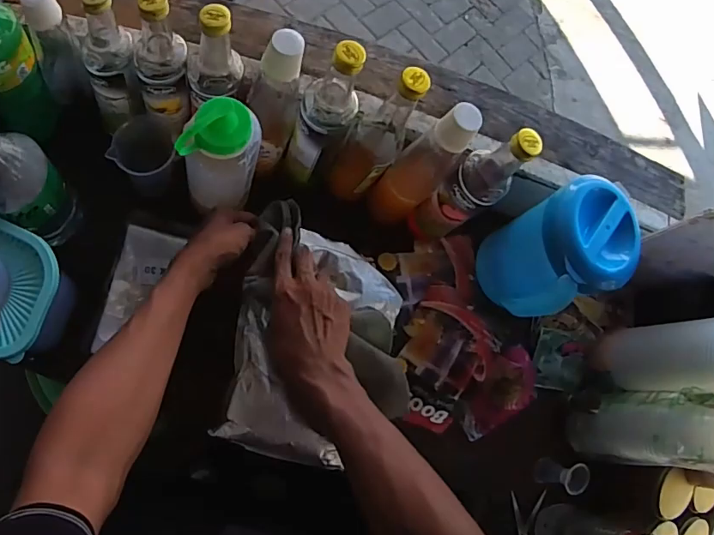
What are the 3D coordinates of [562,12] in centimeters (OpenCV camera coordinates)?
(100.4, -112.2, 211.2)

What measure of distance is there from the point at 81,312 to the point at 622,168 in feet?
2.558

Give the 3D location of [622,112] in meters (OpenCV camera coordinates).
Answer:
(1.205, -0.636, 2.059)

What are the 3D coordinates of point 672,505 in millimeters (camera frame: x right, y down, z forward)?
(475, 347, 613)

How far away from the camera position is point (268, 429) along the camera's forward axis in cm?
57.8

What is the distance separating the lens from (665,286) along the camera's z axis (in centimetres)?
72.3

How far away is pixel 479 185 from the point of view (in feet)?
1.798

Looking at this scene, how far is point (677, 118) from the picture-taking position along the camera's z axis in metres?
2.155

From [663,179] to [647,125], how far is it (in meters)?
1.647

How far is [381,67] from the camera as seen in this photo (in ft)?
2.085

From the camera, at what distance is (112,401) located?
36.5 centimetres

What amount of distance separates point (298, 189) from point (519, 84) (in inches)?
62.79

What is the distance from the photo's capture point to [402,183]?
2.048ft

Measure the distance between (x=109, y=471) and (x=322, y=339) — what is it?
0.236 meters

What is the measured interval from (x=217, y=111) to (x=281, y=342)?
23.0 centimetres

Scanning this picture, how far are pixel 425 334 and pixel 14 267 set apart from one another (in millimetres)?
495

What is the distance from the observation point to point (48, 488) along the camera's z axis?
29.6 centimetres

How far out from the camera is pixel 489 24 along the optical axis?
6.548 ft
